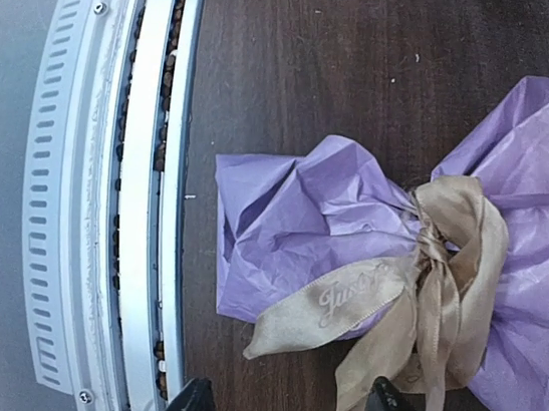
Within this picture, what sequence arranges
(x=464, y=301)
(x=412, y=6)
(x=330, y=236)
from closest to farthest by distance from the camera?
(x=464, y=301) < (x=330, y=236) < (x=412, y=6)

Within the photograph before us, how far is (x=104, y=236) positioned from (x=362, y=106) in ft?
0.568

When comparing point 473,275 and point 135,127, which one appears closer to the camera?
point 473,275

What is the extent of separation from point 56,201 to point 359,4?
23.5cm

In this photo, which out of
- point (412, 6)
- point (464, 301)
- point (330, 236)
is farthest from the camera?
point (412, 6)

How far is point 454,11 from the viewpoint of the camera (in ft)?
0.584

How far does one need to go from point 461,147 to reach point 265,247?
0.101m

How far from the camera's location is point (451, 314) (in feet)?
0.336

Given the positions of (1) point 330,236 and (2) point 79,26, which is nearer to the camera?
(1) point 330,236

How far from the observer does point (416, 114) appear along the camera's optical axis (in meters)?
0.180

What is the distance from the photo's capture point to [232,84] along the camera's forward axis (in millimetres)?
191

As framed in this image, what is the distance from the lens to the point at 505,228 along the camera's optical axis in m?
0.098

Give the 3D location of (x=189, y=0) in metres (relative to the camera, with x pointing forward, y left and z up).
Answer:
(0.195, 0.058, 0.137)

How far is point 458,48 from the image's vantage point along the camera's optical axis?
178 mm

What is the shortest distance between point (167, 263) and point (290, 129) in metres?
0.105

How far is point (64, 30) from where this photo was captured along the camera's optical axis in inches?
7.96

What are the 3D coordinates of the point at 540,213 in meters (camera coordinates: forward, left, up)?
(0.106, -0.105, -0.002)

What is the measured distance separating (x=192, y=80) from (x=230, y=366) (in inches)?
6.87

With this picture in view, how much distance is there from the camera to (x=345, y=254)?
14.9 cm

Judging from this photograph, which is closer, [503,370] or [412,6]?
[503,370]

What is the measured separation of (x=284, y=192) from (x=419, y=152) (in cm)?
9.1

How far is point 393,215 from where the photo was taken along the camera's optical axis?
135 millimetres

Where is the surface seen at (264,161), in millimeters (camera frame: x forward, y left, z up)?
(155, 5, 20)
